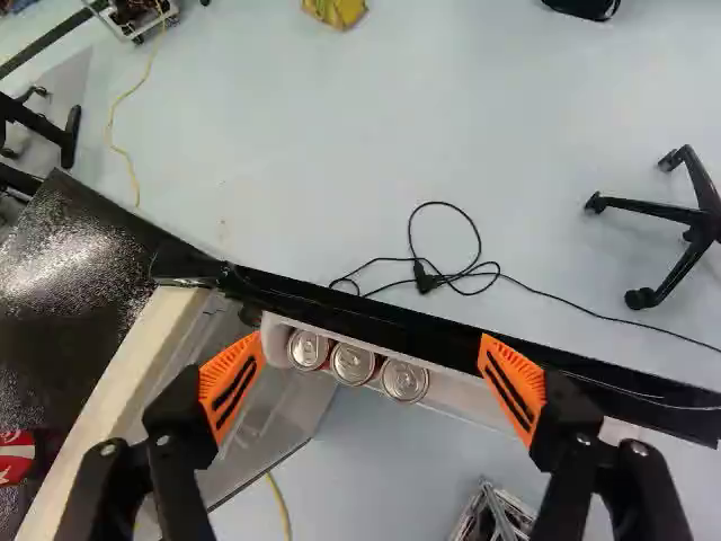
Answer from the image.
The depth at pixel (582, 461) is 9.5 cm.
In this image, pixel (632, 103) is behind pixel (70, 216) by roughly 72.6 cm.
In camera coordinates, pixel (509, 215) has a depth of 107.7 cm.
The Euclidean distance from pixel (107, 374) to pixel (70, 216) measures 26.2 cm.
Pixel (608, 53) appears at a camera distance of 118.8 cm.
The nearer to the camera, of pixel (428, 237) and pixel (107, 374), is pixel (107, 374).
